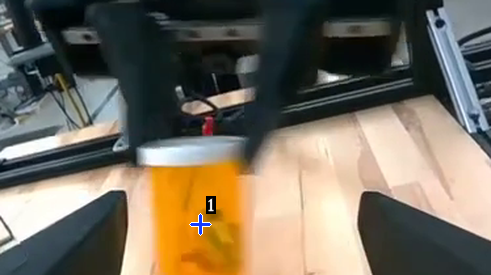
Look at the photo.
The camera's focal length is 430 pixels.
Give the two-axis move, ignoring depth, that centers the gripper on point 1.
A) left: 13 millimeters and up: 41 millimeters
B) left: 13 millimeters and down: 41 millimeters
B
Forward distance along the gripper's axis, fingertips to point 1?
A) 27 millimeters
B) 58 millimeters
B
